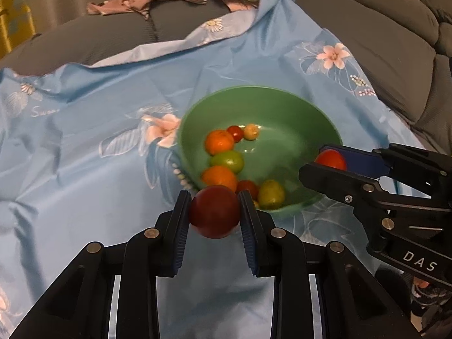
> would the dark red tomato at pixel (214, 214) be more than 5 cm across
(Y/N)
N.
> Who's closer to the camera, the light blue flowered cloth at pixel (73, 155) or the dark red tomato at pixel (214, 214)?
dark red tomato
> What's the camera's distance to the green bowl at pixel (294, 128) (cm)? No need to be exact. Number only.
30
